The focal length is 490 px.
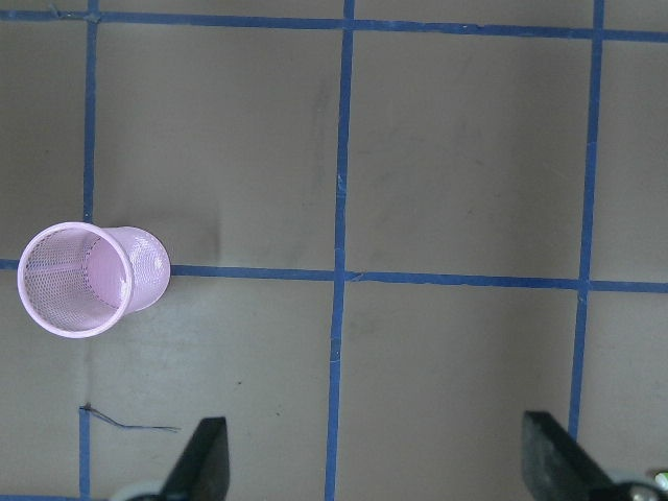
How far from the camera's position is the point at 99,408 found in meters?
0.48

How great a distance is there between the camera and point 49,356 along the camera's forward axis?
1.560ft

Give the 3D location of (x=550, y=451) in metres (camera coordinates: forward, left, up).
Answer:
(0.125, -0.055, -0.052)

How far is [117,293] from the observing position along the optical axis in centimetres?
46.4

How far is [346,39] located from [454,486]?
448 millimetres

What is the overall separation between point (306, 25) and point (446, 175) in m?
0.19

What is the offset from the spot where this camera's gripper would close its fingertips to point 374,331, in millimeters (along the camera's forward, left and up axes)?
(313, -25, -21)

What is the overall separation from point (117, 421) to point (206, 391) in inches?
3.68

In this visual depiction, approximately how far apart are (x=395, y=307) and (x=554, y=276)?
0.515 ft

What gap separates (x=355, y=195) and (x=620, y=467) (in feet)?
1.23

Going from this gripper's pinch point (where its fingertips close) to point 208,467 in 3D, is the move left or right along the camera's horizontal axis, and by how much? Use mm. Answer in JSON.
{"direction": "left", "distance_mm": 44}

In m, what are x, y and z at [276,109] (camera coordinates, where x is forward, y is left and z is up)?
(0.461, 0.057, 0.134)

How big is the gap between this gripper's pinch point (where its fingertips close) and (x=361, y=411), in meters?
0.33

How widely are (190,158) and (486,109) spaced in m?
0.28

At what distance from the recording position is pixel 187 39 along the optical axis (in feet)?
1.50

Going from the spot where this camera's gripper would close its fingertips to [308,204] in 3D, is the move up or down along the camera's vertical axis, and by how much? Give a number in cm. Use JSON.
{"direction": "up", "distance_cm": 10.2}

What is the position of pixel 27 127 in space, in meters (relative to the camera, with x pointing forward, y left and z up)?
(0.463, 0.296, 0.118)

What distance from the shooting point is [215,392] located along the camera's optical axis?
1.565ft

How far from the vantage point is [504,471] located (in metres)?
0.48

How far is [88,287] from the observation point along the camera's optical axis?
45.7 cm

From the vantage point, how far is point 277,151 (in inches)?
18.23

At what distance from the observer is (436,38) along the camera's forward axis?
0.46 m
